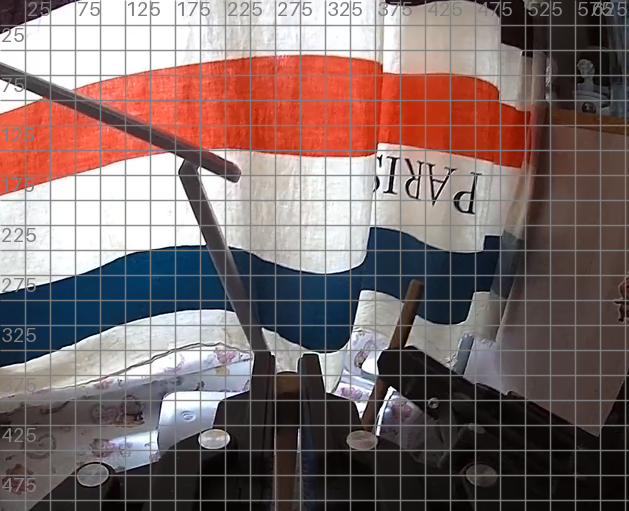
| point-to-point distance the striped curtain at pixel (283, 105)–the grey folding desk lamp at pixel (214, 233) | 9.6 cm |
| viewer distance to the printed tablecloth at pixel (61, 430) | 27.7 cm |
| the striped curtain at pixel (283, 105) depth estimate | 22.9 cm |
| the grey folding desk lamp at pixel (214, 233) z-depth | 25.7 cm |
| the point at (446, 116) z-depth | 28.3 cm |
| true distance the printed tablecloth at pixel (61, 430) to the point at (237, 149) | 29.5 cm |
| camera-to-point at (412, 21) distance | 28.8 cm |
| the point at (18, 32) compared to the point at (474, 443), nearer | the point at (474, 443) |
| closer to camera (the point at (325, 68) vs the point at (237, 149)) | the point at (325, 68) |
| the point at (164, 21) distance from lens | 22.1 cm |
